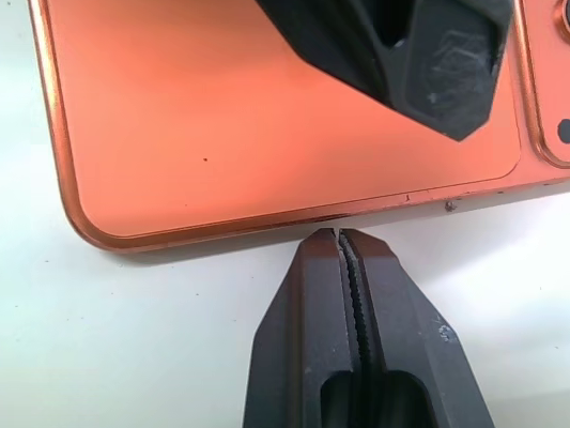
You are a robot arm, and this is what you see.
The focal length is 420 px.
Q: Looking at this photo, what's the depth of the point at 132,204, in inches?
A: about 3.7 inches
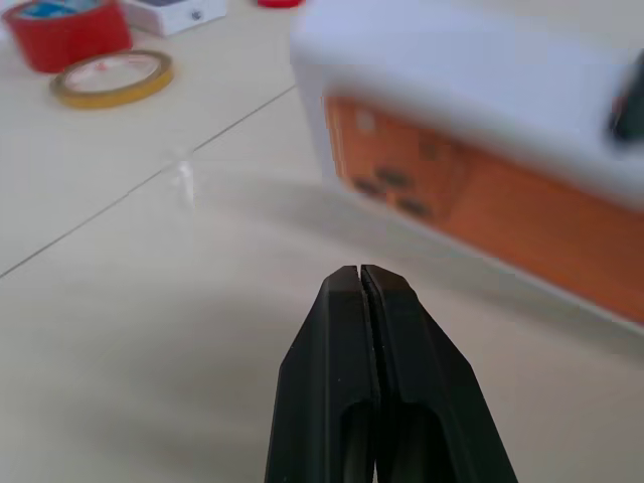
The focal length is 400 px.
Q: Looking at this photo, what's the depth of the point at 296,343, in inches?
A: about 2.8 inches
